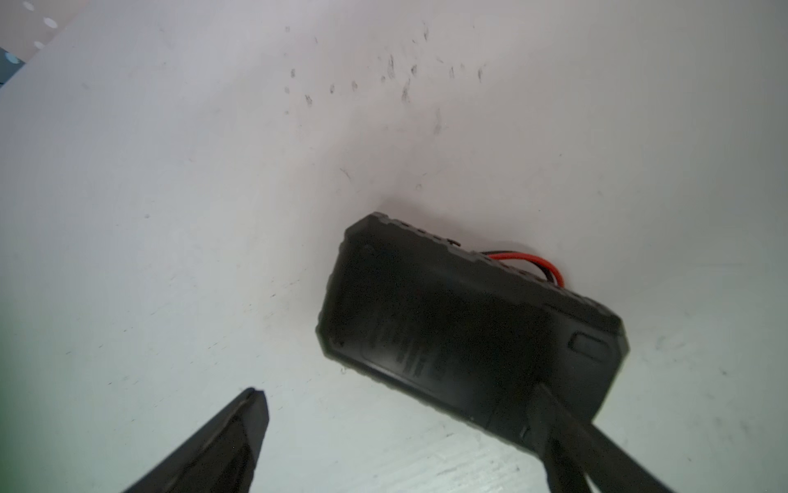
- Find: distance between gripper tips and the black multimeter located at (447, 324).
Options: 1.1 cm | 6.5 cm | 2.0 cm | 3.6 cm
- 3.6 cm
